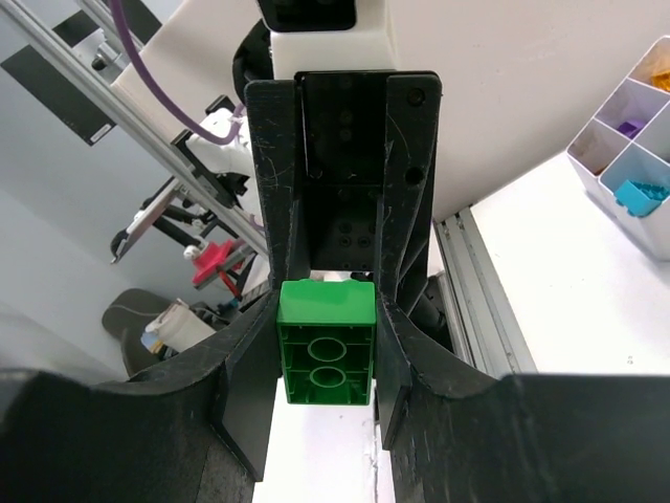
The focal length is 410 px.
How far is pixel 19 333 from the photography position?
7.540ft

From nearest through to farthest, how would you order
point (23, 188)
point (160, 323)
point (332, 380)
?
point (332, 380) < point (160, 323) < point (23, 188)

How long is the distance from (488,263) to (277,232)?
19.85 inches

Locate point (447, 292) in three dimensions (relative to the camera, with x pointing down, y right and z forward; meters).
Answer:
(0.066, 0.153, 0.610)

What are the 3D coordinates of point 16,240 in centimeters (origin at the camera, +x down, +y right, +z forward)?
(-4.7, -188.0, 232.6)

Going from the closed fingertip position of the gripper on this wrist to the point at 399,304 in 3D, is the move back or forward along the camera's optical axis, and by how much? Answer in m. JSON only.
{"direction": "forward", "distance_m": 0.049}

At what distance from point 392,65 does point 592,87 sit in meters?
0.650

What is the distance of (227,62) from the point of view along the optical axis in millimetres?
652

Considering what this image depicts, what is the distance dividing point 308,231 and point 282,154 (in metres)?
0.046

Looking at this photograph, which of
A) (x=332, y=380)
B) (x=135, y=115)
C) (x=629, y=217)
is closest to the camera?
(x=332, y=380)

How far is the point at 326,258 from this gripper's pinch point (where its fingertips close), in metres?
0.071

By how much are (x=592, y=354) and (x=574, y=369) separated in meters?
0.023

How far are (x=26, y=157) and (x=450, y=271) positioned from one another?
257.8 cm

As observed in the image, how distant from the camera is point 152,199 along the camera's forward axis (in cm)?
93.5

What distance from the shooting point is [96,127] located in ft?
2.887

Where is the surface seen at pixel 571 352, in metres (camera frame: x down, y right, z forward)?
(0.110, 0.240, 0.431)

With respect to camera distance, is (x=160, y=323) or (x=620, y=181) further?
(x=160, y=323)

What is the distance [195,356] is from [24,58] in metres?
1.017

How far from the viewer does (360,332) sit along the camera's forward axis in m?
0.135

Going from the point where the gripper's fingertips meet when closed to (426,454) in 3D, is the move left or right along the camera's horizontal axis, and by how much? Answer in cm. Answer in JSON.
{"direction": "right", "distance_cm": 1.8}

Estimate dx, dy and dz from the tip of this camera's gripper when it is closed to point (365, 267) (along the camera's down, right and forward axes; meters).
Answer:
(-0.009, 0.017, 0.069)

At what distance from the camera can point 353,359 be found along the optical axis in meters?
0.143

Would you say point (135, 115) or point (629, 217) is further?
point (135, 115)

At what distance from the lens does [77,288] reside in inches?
98.54

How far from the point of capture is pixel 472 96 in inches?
27.04

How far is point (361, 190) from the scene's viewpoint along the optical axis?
0.200 m

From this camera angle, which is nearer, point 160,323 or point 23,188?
point 160,323
